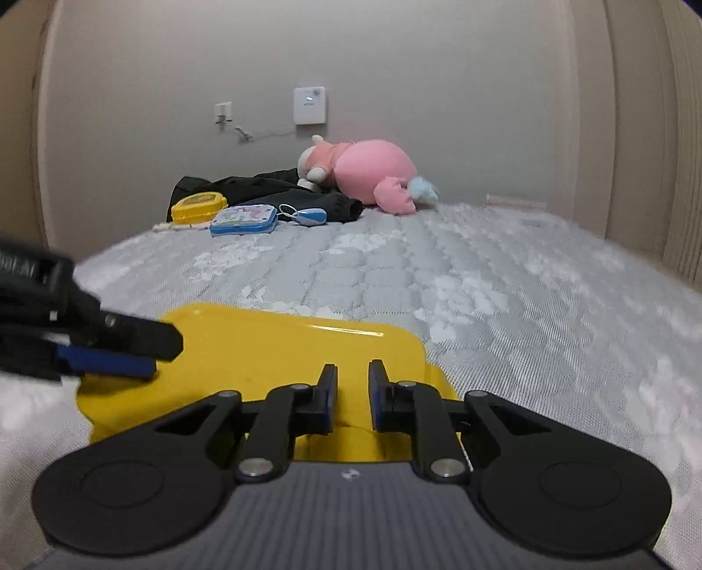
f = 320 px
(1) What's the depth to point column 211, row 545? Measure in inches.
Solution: Depth: 1.4 in.
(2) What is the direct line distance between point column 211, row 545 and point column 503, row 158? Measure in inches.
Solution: Approximately 56.9 in.
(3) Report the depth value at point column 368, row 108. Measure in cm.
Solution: It's about 114.6 cm away.
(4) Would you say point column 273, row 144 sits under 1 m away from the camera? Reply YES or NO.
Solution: NO
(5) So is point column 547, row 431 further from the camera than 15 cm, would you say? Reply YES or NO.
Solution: NO
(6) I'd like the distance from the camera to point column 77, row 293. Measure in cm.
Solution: 8.1 cm.
